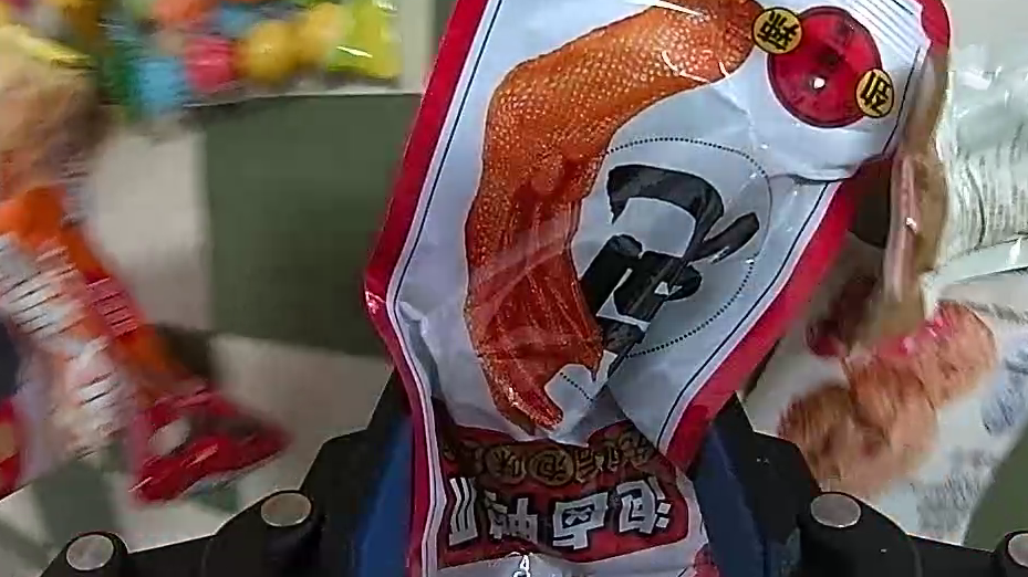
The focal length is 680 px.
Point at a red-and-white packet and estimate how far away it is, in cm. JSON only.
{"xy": [670, 73], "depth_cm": 9.7}
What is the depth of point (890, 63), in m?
0.094
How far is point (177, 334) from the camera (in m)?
0.247
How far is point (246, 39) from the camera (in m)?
0.205
